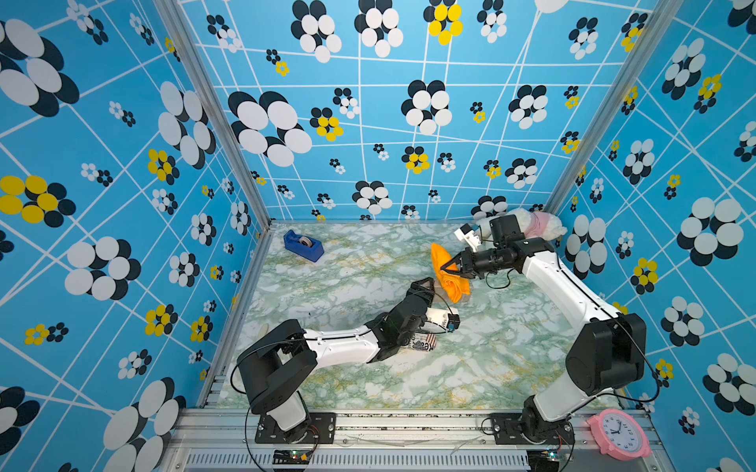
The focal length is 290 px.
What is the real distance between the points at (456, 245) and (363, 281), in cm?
40.1
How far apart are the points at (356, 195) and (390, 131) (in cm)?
29.9
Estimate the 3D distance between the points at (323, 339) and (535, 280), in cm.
43.0
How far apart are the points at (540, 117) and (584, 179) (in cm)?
28.4
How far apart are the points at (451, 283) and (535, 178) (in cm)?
64.1
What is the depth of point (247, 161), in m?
1.039
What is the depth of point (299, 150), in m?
1.022
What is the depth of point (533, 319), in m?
0.947
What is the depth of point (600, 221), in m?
0.941
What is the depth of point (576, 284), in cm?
52.2
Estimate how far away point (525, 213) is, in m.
1.098
